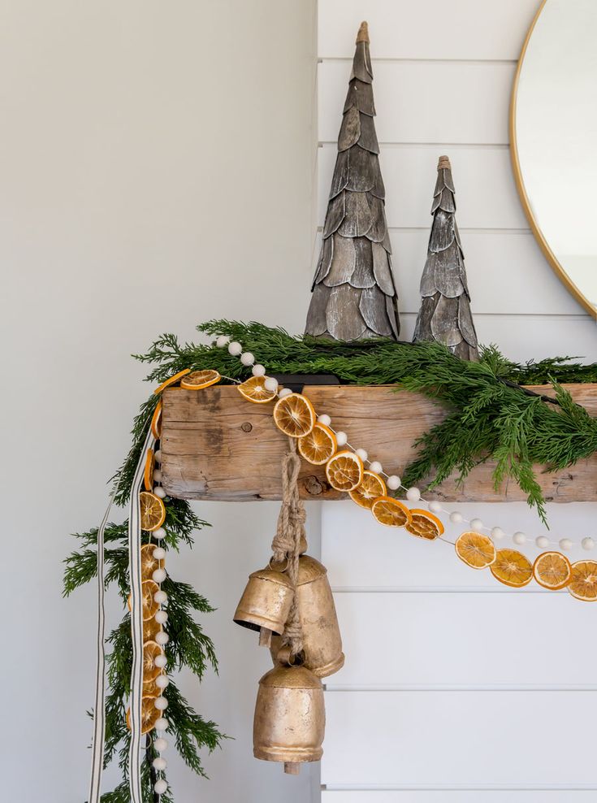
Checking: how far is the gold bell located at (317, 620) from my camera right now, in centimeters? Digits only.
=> 146
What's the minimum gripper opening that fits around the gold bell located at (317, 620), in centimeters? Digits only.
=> 10
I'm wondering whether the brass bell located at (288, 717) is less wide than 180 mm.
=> yes
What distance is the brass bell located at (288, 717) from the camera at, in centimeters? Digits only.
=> 139
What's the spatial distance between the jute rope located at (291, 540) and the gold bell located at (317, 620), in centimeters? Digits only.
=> 12
